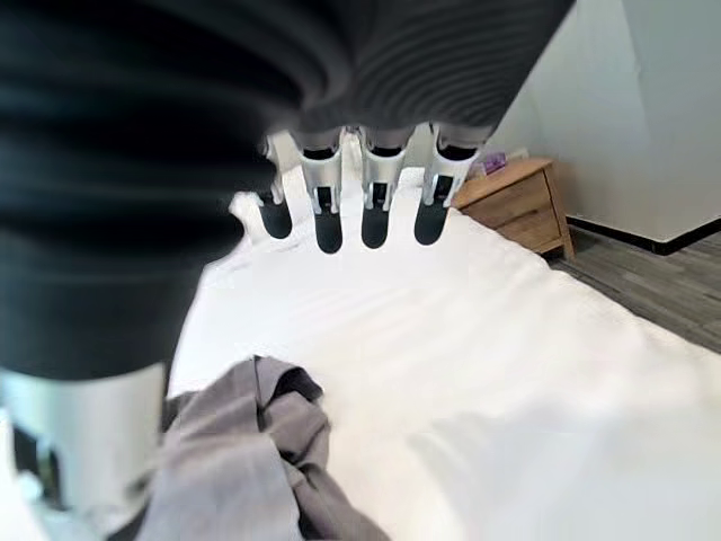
Of point <558, 202> and point <532, 30>, the one nearer the lens is point <532, 30>.
Point <697, 281> sits 38.6in from the camera.
The depth of point <681, 513> is 5.7in.
Checking point <483, 442> against point <613, 234>, the one with less depth is point <483, 442>.
The z-distance from the camera to point <472, 442> is 8.7in.
